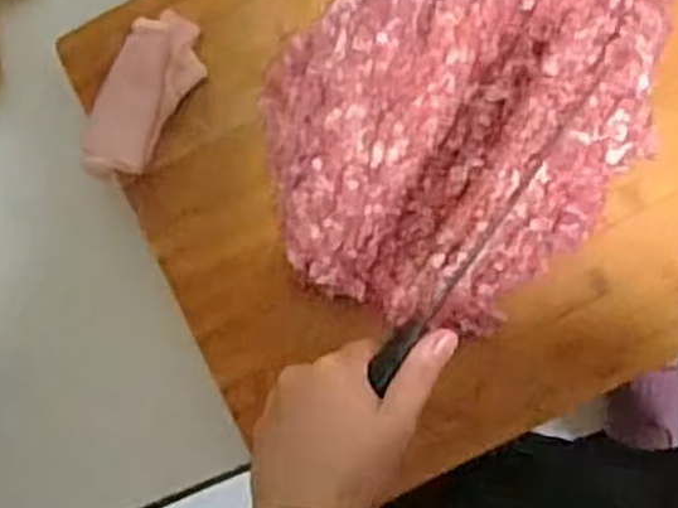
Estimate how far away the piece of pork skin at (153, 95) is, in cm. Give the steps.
Edges: (184, 17), (103, 176)
Actual size ≈ 11.6 cm
Apparent size = √((184 - 103)² + (176 - 17)²) = 178 px
Focal length ≈ 960 px
Depth = focal length · actual size / apparent size = 960 · 11.6 / 178 = 62.6 cm
